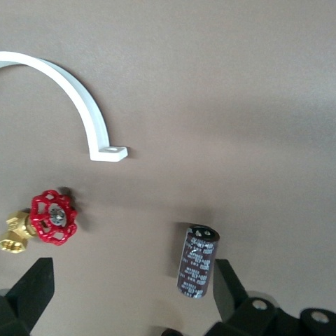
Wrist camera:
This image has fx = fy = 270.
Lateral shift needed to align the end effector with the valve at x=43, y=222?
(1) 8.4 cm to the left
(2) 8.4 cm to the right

1

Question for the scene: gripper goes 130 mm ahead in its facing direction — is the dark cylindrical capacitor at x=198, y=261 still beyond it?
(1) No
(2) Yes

1

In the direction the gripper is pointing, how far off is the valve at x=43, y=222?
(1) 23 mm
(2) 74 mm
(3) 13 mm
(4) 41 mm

2

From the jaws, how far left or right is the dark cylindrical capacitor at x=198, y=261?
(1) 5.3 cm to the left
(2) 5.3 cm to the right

2

